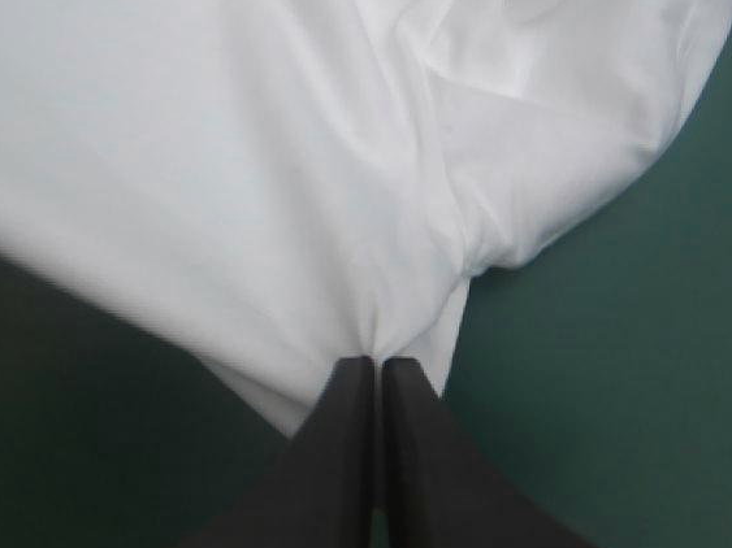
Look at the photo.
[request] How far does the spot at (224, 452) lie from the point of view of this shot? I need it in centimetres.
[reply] The distance from the camera to the spot at (224, 452) is 23.5 cm.
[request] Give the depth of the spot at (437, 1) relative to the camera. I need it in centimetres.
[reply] From the viewpoint of this photo, the spot at (437, 1) is 22.5 cm away.
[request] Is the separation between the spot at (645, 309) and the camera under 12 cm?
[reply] no
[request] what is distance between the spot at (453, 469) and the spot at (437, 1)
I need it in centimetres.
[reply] In the real scene, the spot at (453, 469) and the spot at (437, 1) are separated by 18.8 cm, point to point.
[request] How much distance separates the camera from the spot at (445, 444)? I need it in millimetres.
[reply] The estimated depth of the spot at (445, 444) from the camera is 88 mm.
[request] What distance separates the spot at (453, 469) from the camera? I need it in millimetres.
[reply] The distance between the lens and the spot at (453, 469) is 82 mm.
